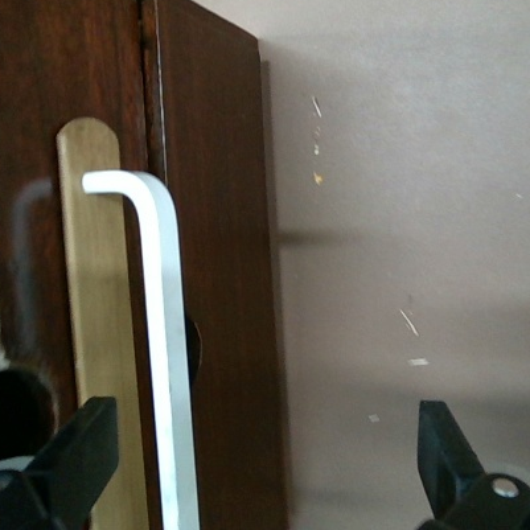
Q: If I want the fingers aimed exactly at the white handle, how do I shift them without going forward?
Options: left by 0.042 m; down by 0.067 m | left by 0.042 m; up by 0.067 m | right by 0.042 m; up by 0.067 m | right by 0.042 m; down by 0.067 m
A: left by 0.042 m; up by 0.067 m
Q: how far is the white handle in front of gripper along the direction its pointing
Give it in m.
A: 0.020 m
